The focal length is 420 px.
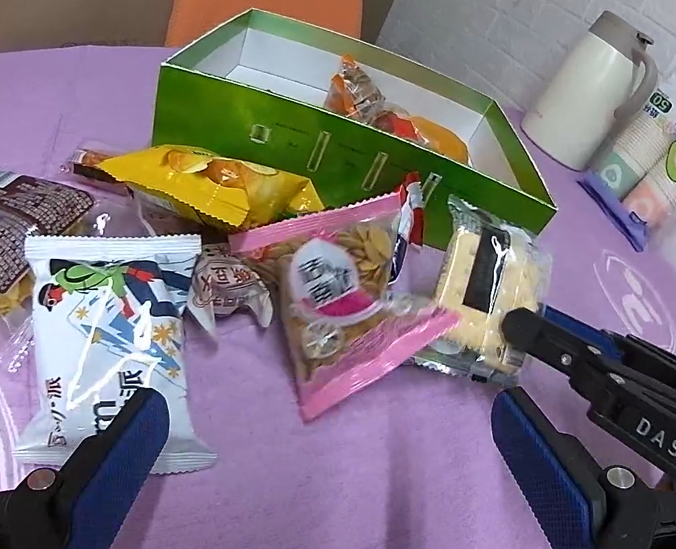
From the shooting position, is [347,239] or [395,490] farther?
[347,239]

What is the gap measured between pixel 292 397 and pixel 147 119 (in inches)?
9.46

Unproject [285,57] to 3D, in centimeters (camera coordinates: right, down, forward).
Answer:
(-5.4, -22.7, 39.1)

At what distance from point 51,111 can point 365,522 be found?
0.348m

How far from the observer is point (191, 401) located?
0.534 feet

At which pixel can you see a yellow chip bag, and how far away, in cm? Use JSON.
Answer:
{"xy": [221, 185], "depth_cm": 16.8}

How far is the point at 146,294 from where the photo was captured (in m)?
0.145

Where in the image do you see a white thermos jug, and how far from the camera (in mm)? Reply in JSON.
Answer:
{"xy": [592, 90], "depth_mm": 482}

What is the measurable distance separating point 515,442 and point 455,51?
0.962 m

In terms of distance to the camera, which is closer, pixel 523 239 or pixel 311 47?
pixel 523 239

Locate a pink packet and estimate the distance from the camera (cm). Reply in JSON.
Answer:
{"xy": [350, 313], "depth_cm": 18.3}

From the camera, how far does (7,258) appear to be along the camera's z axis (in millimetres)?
134

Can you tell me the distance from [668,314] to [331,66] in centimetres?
49.1

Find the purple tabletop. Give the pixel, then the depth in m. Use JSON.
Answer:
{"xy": [329, 542], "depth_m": 0.142}

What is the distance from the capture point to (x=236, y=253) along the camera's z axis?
0.187 m

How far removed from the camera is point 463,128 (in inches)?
16.91

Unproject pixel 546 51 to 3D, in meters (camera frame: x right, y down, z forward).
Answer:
(0.398, -0.424, 0.639)

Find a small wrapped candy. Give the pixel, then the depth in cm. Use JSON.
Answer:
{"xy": [227, 293], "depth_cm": 17.8}

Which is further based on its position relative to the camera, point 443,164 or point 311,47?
point 311,47

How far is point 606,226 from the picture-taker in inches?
18.77

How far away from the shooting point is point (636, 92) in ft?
1.399

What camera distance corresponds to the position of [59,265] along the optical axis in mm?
138
